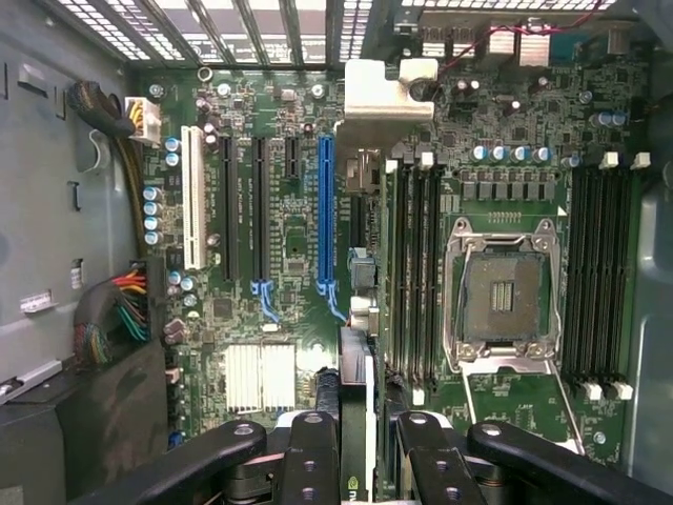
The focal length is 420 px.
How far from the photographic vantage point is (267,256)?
0.27m

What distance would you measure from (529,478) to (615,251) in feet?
0.77

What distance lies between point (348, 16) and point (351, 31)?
0.050 feet

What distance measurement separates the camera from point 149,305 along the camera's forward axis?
244 mm

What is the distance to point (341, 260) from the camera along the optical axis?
266mm

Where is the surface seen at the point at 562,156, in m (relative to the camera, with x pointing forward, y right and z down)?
(0.265, 0.146, -0.065)

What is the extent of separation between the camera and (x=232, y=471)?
0.296ft

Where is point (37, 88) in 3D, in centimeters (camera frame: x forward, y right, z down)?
(17.7, -12.9, -7.3)

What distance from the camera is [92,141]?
215 mm

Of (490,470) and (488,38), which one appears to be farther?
(488,38)

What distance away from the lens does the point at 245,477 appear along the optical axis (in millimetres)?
91

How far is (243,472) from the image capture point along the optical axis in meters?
0.09

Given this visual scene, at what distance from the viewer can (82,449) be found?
167 millimetres

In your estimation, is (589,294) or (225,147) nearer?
(225,147)

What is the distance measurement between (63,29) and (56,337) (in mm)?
144

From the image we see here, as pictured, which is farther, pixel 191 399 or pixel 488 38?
pixel 191 399

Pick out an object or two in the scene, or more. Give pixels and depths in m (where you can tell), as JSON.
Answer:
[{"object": "empty CPU socket", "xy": [504, 296], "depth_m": 0.271}, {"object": "gpu", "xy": [357, 368]}]
